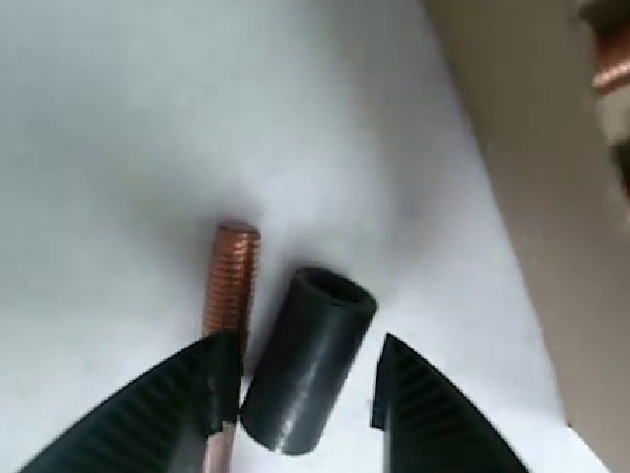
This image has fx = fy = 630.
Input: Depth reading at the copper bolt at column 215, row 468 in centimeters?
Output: The range from the camera to the copper bolt at column 215, row 468 is 13.5 cm.
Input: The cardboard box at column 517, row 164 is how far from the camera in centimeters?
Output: The cardboard box at column 517, row 164 appears at a camera distance of 11.0 cm.
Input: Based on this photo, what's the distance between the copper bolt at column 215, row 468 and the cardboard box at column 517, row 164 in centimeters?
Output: The copper bolt at column 215, row 468 and the cardboard box at column 517, row 164 sit about 8.7 cm from each other.
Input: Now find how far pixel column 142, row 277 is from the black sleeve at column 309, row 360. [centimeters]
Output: The black sleeve at column 309, row 360 and pixel column 142, row 277 sit about 3.7 cm from each other.
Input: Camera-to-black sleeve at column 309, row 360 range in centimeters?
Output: Looking through the camera, the black sleeve at column 309, row 360 is about 12.5 cm away.
